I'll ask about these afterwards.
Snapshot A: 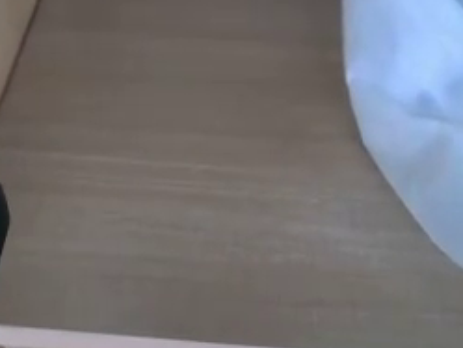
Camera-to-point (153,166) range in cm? Approximately 42.2 cm
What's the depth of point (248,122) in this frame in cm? Approximately 45.3 cm
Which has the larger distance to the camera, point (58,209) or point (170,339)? Point (58,209)
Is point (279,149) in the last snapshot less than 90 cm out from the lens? Yes
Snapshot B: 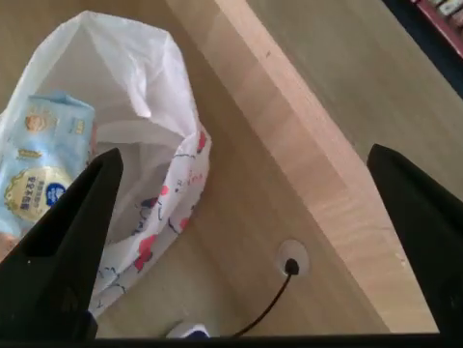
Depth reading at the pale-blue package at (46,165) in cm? Approximately 29.1 cm
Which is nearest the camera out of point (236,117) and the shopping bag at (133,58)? The shopping bag at (133,58)
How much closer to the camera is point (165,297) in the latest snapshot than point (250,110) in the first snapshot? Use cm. 6.9 cm
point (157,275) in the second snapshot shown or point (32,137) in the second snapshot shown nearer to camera Point (32,137) in the second snapshot shown
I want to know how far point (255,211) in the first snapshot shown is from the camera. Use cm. Approximately 40.3 cm
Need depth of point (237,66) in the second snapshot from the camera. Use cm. Approximately 51.4 cm
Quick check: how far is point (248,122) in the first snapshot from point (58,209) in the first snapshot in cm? Approximately 15.1 cm
